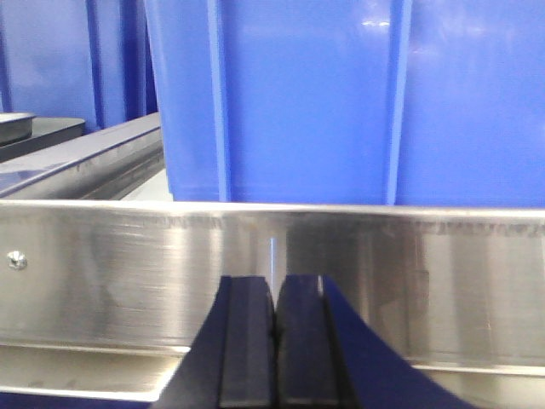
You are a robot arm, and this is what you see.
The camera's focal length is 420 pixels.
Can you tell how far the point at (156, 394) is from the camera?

The depth is 18.7 centimetres.

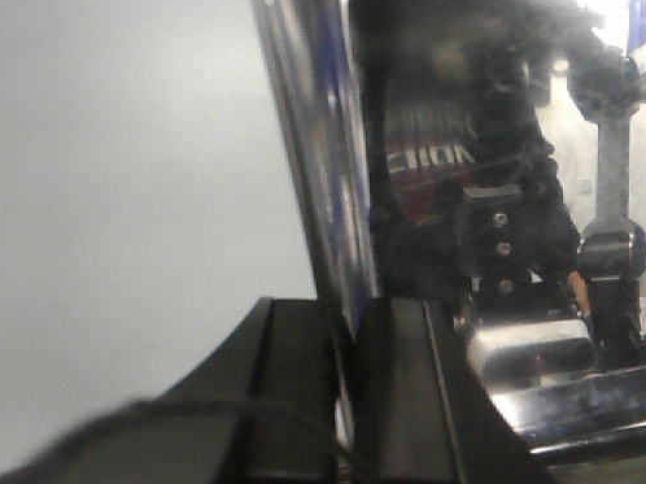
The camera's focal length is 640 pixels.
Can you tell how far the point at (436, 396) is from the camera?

The depth is 8.6 centimetres.

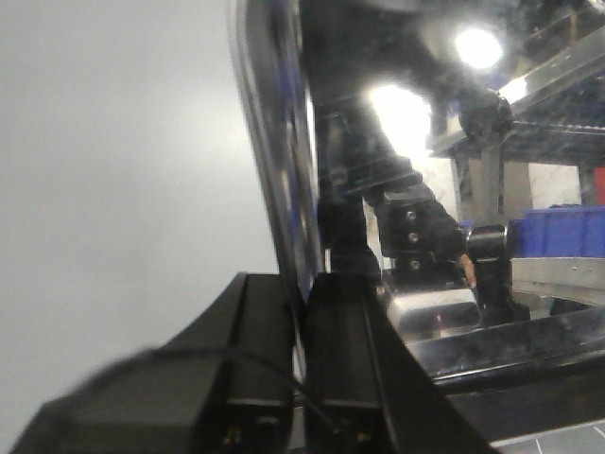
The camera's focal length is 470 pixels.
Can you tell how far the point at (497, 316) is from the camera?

The depth is 20.3 centimetres.

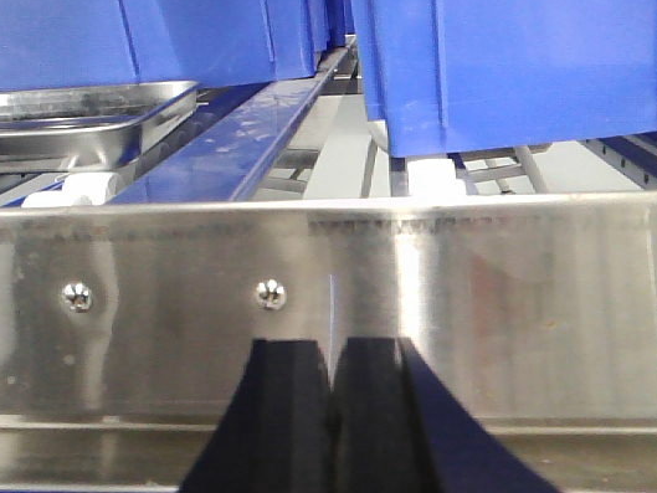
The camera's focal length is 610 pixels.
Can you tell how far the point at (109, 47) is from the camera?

The depth is 45.5 centimetres.

